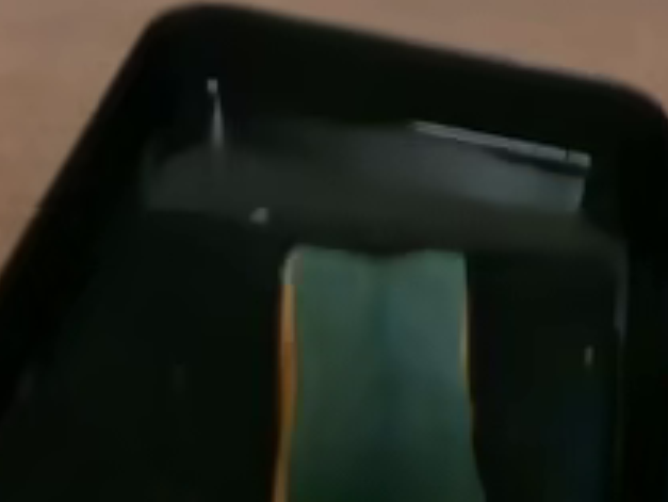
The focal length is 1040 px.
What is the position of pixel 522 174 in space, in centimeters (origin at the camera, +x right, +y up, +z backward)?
(6.8, 2.8, -37.7)

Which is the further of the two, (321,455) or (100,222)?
(100,222)

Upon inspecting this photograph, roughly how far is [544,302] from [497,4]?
0.533ft

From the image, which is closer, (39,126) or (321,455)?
(321,455)

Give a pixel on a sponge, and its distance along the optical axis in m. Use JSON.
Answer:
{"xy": [381, 407], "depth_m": 0.280}

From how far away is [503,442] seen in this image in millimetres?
308

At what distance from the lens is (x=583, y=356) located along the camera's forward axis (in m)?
0.329

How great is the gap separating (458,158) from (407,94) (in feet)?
0.098

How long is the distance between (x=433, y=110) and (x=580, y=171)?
0.057 metres

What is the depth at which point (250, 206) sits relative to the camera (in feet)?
1.182

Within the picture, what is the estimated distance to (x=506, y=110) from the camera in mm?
370

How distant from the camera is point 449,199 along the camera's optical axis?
36.8cm

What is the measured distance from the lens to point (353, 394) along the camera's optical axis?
0.922 feet

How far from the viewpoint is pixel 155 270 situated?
1.115ft

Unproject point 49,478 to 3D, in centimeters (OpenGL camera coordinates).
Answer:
(-7.9, -6.2, -29.1)

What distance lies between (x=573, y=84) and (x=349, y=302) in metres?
0.119

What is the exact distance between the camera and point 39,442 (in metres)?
0.297

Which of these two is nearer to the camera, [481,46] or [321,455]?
[321,455]
